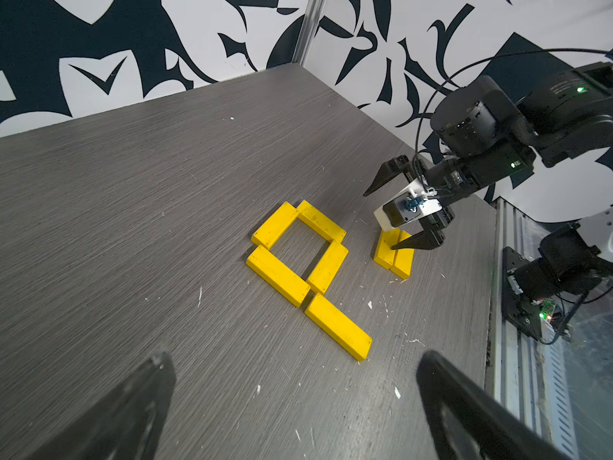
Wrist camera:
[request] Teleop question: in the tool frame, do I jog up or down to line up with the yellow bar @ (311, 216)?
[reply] For pointing at the yellow bar @ (311, 216), the required vertical shift in the gripper's own frame is down.
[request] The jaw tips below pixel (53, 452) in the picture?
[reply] No.
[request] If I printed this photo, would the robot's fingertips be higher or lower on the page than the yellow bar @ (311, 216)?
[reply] In the photo, the robot's fingertips appear lower than the yellow bar @ (311, 216).
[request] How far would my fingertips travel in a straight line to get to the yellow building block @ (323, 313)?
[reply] Around 24.7 cm to the yellow building block @ (323, 313).
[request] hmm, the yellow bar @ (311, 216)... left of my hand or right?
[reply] My answer: right.
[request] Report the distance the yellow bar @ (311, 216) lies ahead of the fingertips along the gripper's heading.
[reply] About 31.9 cm.
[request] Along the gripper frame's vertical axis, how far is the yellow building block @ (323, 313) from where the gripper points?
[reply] In the end effector's frame, the vertical correction needed to align with the yellow building block @ (323, 313) is 16.0 cm down.
